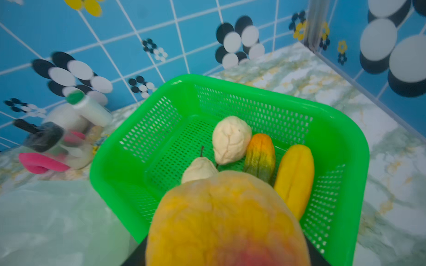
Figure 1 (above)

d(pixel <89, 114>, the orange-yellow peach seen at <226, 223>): 53.4 cm
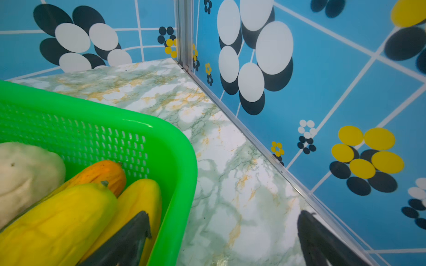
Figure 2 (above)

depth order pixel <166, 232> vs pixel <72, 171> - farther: pixel <72, 171>
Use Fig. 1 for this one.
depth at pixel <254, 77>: 45.0 cm
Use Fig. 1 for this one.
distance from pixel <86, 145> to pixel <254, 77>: 49.1 cm
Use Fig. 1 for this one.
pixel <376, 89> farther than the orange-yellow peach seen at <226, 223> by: 29.3 cm
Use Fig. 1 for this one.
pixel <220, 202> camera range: 6.5 cm
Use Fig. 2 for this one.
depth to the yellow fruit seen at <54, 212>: 11.1 cm
